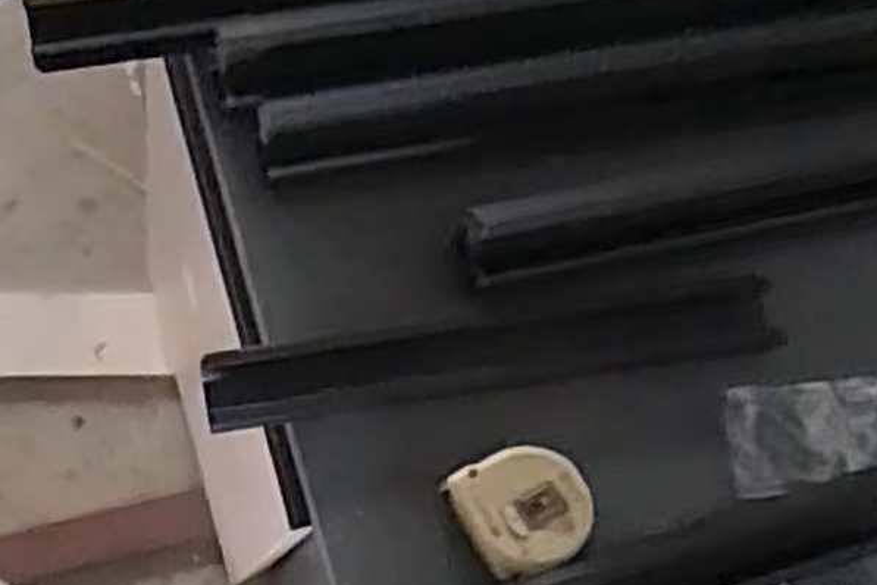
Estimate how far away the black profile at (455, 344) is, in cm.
64.5
